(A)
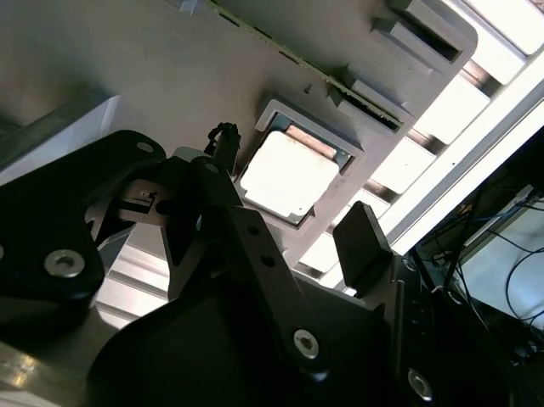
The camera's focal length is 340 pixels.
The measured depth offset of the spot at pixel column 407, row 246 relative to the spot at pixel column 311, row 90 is 64 millimetres.
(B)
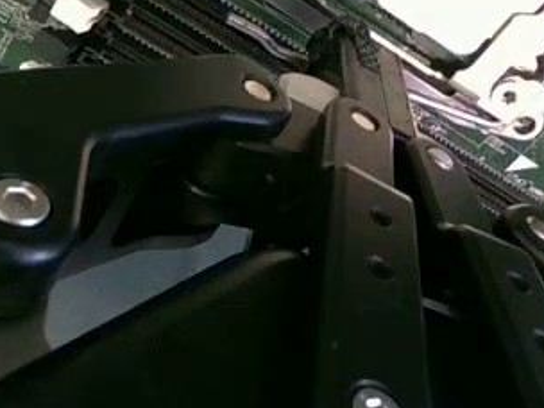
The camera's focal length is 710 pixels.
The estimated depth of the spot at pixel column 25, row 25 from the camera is 169 millimetres.
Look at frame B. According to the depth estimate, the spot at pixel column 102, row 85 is 100 millimetres from the camera.
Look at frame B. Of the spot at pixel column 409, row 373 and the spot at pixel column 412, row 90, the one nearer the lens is the spot at pixel column 409, row 373.
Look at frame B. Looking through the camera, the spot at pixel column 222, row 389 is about 73 millimetres away.
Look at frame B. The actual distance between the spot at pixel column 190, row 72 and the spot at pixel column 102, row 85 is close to 16 millimetres.
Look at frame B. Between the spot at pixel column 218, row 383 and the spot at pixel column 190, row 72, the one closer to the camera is the spot at pixel column 218, row 383.
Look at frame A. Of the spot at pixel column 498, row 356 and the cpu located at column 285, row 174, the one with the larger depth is the cpu located at column 285, row 174.
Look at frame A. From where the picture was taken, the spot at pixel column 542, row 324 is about 1400 millimetres away.
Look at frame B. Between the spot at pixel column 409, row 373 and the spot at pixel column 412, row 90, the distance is 110 millimetres.
